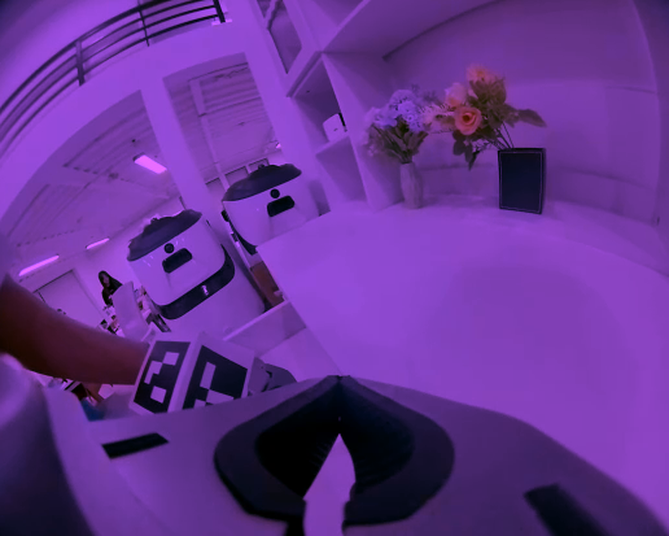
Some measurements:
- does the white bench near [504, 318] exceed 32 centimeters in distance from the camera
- No
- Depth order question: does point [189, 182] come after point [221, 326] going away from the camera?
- Yes
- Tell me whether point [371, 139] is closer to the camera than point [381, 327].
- No
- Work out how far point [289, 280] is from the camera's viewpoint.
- Around 37.7 centimeters
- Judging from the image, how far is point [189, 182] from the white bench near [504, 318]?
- Around 202.0 centimeters
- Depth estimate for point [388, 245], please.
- Around 37.4 centimeters
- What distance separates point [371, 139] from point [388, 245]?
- Around 31.1 centimeters
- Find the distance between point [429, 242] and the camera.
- Around 33.3 centimeters
